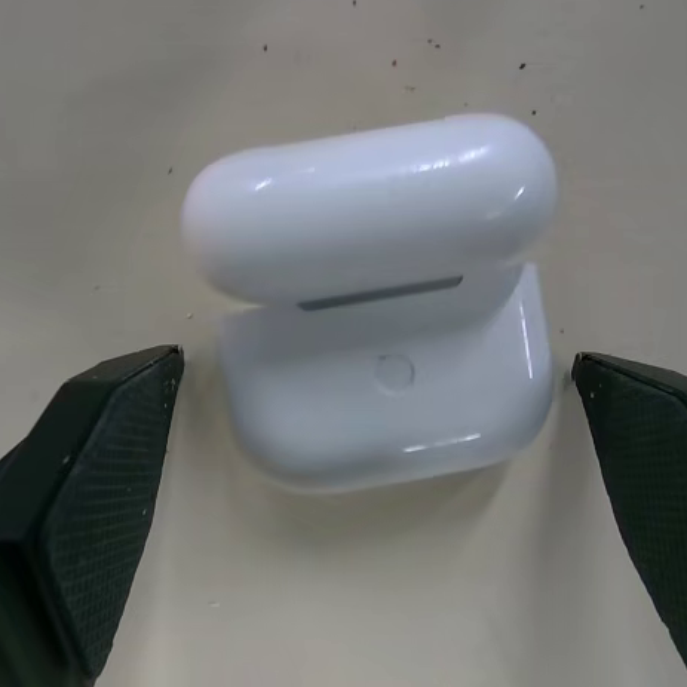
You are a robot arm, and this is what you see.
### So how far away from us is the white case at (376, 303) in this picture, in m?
0.085

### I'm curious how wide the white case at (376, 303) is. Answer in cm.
5.1

